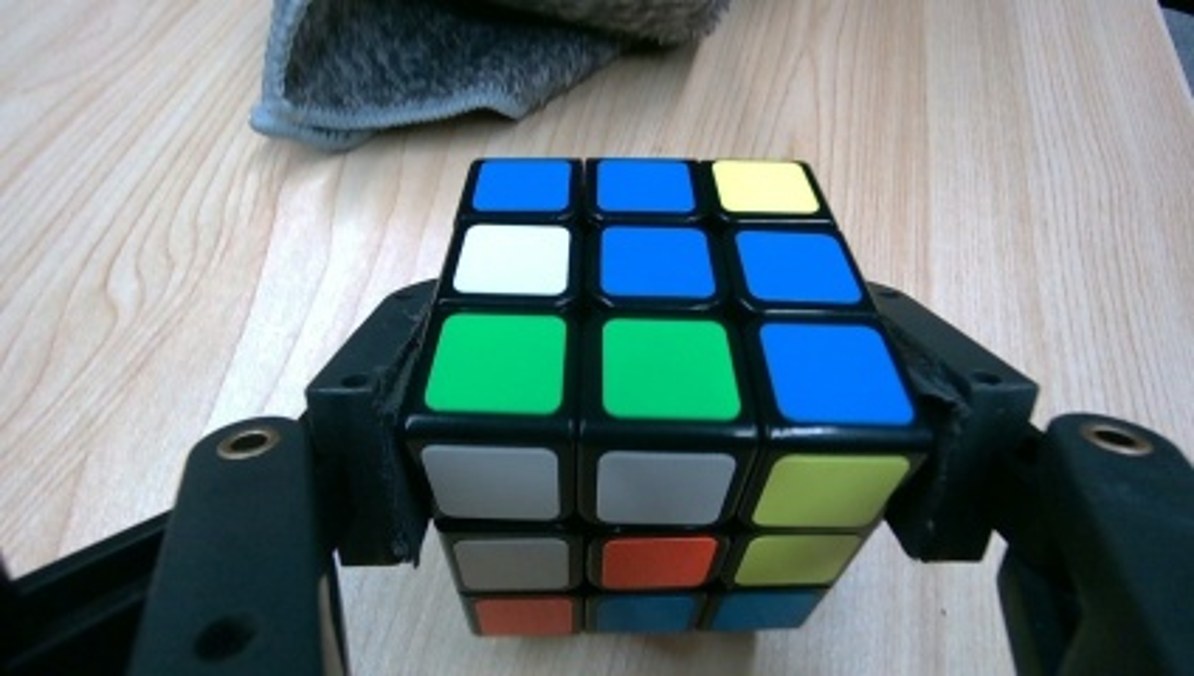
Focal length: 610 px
Question: Determine the physical width of the cube. I need it in inches.
Answer: Around 2.3in, I'd say.

Question: Give the depth of the cube relative to the camera. I need it in inches.
Answer: About 2.9in from the camera.

